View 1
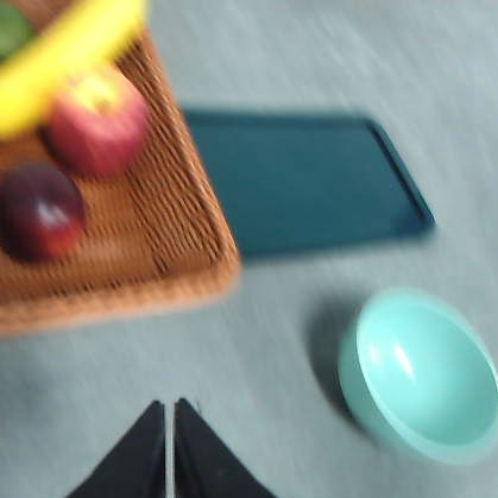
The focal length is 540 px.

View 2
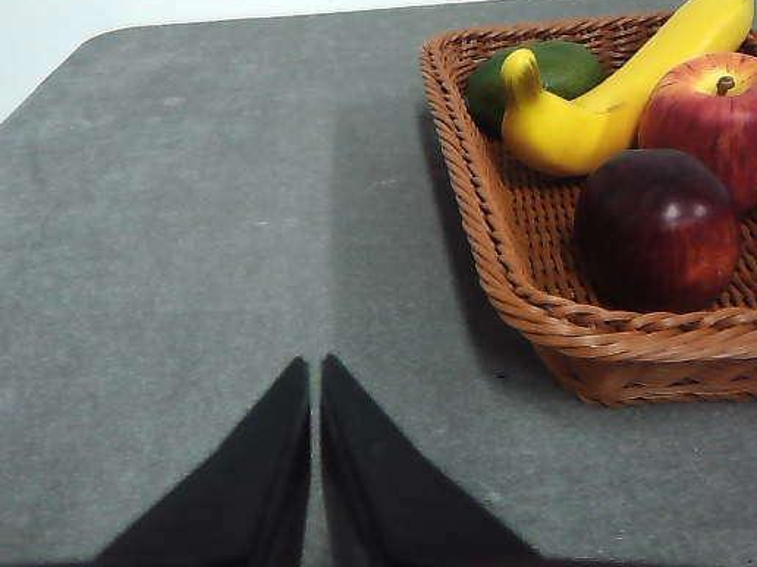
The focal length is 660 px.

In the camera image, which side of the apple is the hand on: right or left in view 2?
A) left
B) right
A
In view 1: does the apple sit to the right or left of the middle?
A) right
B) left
B
